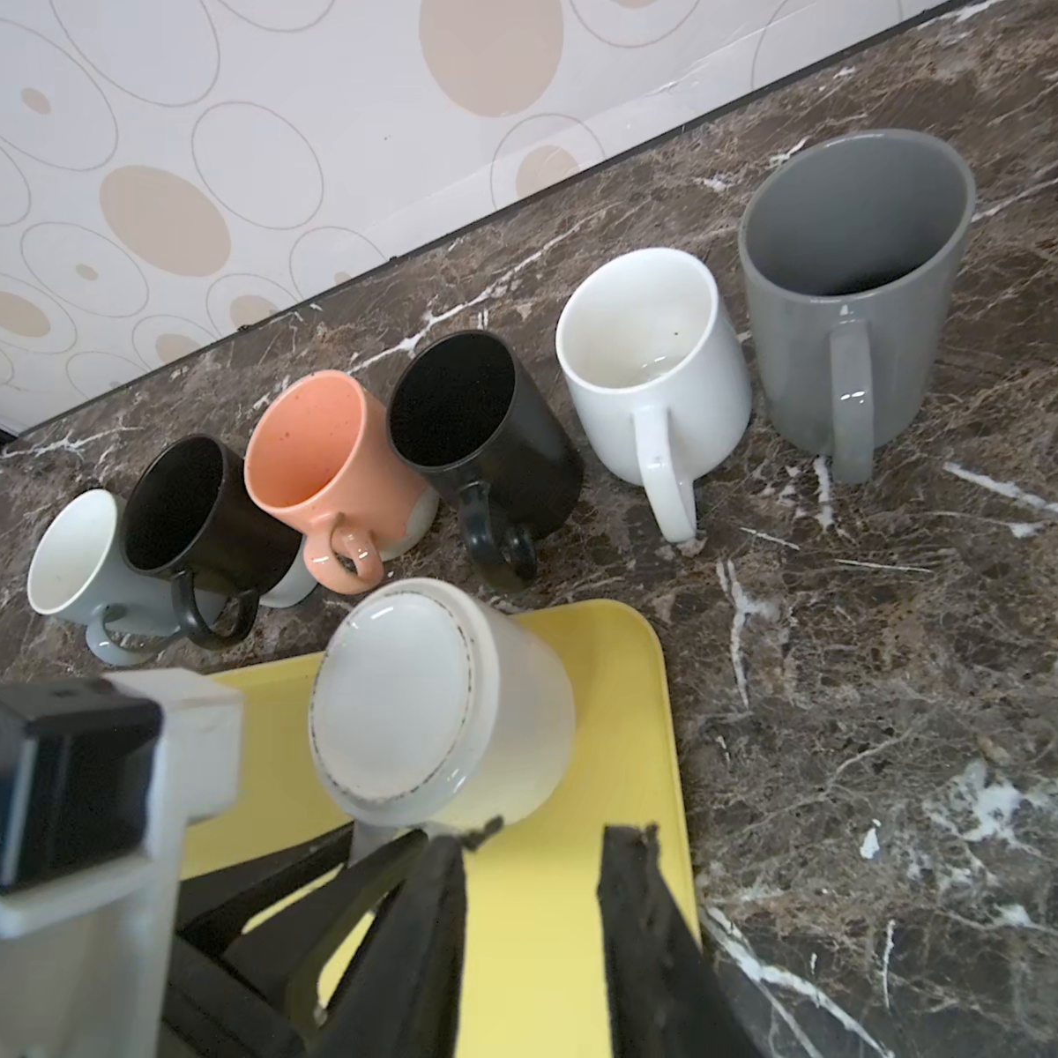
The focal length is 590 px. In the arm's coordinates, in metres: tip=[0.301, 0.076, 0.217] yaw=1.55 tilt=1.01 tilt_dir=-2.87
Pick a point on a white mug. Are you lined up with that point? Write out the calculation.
White mug: at (438, 702)
Spot straight below the gripper: (723, 853)
Gap right in the image ~ -0.069 m
Gap up in the image ~ 0.045 m
Image right, in the arm's axes = (cos(yaw), sin(yaw)) = (cos(1.55), sin(1.55)) = (0.021, 1.000)
Image up, in the arm's axes = (-sin(yaw), cos(yaw)) = (-1.000, 0.021)
Move = gap right * image right + gap up * image up = -0.069 * (0.021, 1.000) + 0.045 * (-1.000, 0.021) = (-0.046, -0.068) m
Target = tip + move = (0.301, 0.076) + (-0.046, -0.068) = (0.255, 0.008) m
Distance to move = sqrt((-0.046)**2 + (-0.068)**2) = 0.082 m
Lined up (within 0.02 m)? 0.082 >= 0.02, so no
